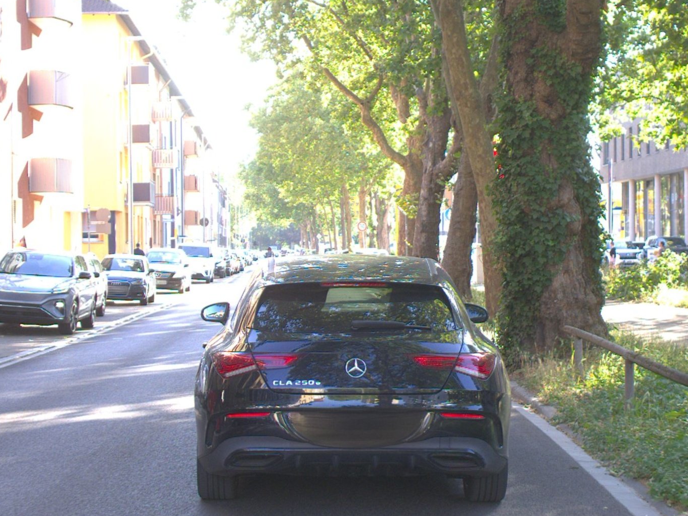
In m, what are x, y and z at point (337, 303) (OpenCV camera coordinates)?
(-0.04, 0.24, 9.22)

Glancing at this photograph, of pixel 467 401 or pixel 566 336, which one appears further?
pixel 566 336

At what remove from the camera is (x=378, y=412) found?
8.74 metres

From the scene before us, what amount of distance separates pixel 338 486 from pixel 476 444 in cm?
87

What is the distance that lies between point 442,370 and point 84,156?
185 ft

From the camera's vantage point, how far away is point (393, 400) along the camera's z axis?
28.9 ft

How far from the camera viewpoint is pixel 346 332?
895 cm

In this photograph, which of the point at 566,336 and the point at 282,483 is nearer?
the point at 282,483

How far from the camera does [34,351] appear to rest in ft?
89.6

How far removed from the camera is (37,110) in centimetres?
5341

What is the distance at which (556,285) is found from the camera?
63.5ft

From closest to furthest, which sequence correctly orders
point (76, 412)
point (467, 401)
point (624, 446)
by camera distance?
point (467, 401) → point (624, 446) → point (76, 412)

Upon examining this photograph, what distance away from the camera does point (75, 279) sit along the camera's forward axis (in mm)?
33099

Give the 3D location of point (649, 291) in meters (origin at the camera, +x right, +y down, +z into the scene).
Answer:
(7.08, 0.76, 40.22)

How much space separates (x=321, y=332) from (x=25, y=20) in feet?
145

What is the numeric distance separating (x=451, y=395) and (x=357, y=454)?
0.57 meters

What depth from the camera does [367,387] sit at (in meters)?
8.81

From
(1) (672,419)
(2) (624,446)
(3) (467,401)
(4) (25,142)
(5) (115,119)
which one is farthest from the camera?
(5) (115,119)

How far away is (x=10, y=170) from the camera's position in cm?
4919

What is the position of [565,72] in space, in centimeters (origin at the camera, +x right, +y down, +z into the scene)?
(241, -202, 1891)

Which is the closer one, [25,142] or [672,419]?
[672,419]

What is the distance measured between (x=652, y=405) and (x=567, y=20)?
6.29 meters

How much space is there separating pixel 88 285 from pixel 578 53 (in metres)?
16.3
